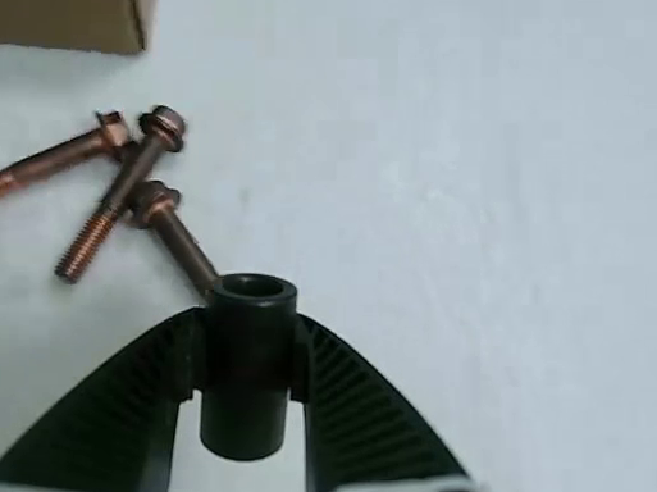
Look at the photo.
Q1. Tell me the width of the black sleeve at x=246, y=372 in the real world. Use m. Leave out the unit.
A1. 0.020

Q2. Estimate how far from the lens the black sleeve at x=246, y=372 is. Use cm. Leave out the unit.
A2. 12.6

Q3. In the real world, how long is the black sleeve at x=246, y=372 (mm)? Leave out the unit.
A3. 43

